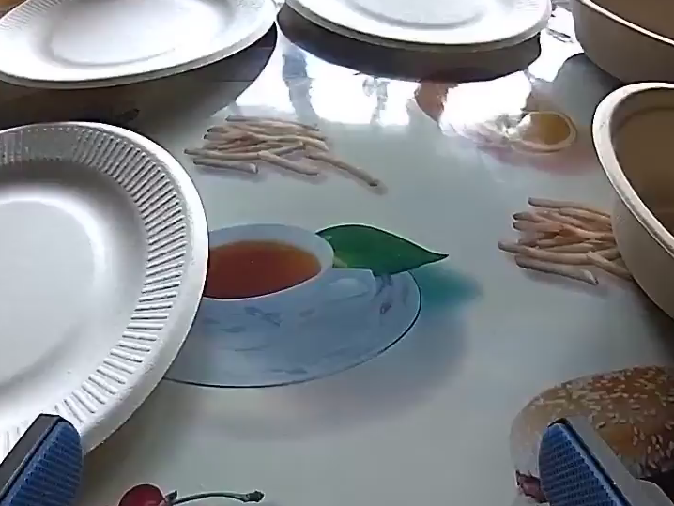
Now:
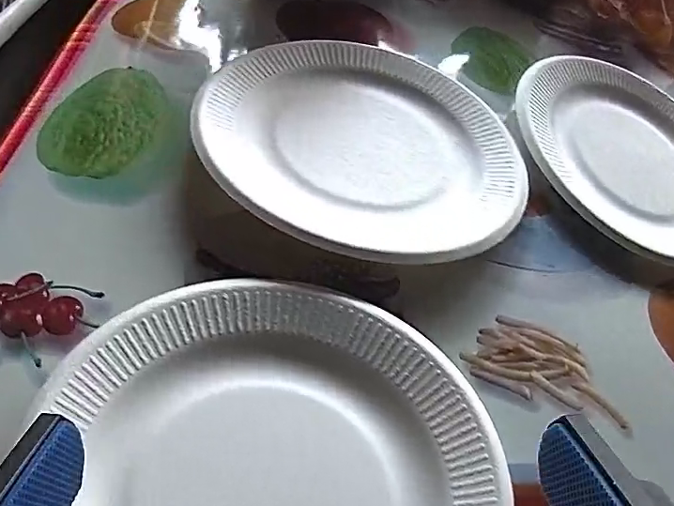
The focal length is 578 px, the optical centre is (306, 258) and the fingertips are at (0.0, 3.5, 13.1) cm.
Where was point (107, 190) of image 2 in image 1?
out of view
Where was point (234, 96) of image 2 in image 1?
[19, 22]
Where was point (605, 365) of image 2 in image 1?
[355, 140]
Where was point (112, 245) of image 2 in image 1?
out of view
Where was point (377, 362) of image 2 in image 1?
[95, 162]
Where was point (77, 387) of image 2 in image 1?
out of view
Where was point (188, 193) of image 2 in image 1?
out of view
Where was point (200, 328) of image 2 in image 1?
out of view
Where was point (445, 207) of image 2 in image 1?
[187, 50]
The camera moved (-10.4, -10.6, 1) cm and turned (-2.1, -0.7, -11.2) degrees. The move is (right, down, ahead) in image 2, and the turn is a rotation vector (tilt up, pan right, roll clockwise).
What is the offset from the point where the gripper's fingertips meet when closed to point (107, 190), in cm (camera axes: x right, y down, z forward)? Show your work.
In image 1: out of view, so can't triangulate
Depth by eye ≈ 26.7 cm
Right of the camera ≈ -9.6 cm
Down from the camera ≈ -3.3 cm
Offset = (right, down, depth) − fingertips = (-9.6, -3.3, 26.7) − (0.0, 3.5, 13.1) = (-9.6, -6.8, 13.6) cm
Between the fingers? no
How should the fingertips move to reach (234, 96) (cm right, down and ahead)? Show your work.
In image 1: (19, 22)
Lens distortion: too large to triangulate
Depth by eye ≈ 29.9 cm
Right of the camera ≈ -3.9 cm
Down from the camera ≈ -8.7 cm
Offset = (right, down, depth) − fingertips = (-3.9, -8.7, 29.9) − (0.0, 3.5, 13.1) = (-3.9, -12.2, 16.8) cm
Between the fingers? no
